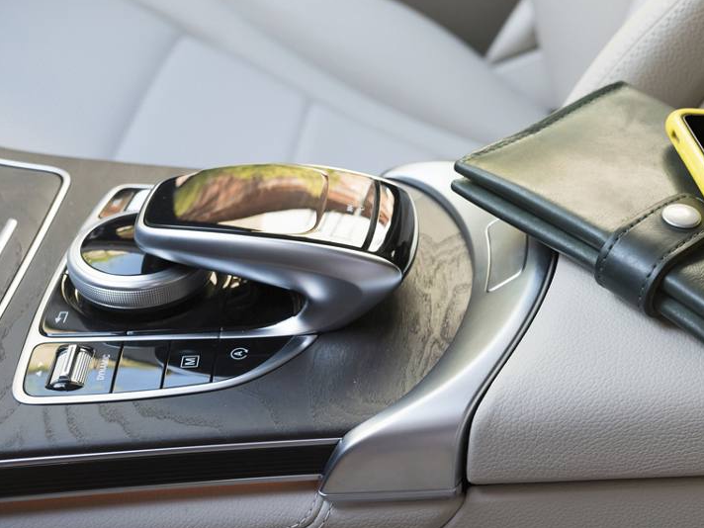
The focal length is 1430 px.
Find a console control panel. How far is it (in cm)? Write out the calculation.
Position in the image: (153, 336)
Edge pixels: (25, 349), (313, 336)
Apparent span = √((313 − 25)² + (349 − 336)²) = 288 px
Real span ≈ 10.6 cm
Distance = focal length × real span / apparent span = 1430 × 10.6 / 288 = 52.6 cm
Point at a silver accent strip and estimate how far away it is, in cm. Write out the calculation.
Position in the image: (456, 378)
Edge pixels: (388, 499), (501, 233)
Apparent span = √((501 − 388)² + (499 − 233)²) = 289 px
Real span ≈ 10.0 cm
Distance = focal length × real span / apparent span = 1430 × 10.0 / 289 = 49.5 cm
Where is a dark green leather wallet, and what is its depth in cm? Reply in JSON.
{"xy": [696, 269], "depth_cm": 50.7}
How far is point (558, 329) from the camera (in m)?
0.51
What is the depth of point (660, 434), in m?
0.49
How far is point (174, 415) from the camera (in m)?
0.50
